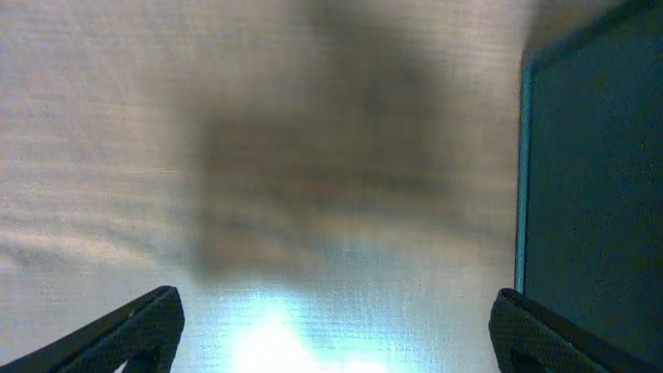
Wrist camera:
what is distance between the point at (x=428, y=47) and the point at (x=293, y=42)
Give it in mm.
63 mm
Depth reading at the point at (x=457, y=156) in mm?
157 mm
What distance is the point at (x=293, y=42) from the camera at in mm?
155 mm
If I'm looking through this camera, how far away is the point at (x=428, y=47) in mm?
159 mm
